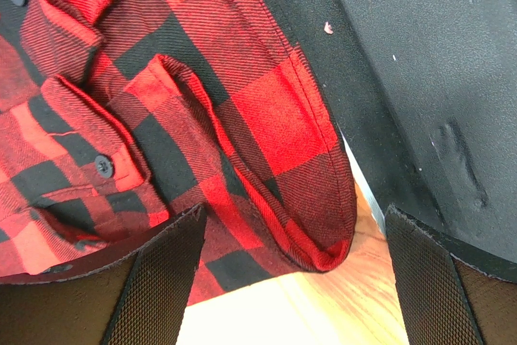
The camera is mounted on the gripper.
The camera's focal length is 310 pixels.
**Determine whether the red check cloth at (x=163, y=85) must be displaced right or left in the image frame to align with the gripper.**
Right.

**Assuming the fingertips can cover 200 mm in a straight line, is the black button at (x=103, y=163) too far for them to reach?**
No.

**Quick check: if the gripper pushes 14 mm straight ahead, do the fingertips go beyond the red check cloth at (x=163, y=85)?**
No.

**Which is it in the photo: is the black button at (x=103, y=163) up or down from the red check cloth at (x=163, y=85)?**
Down.

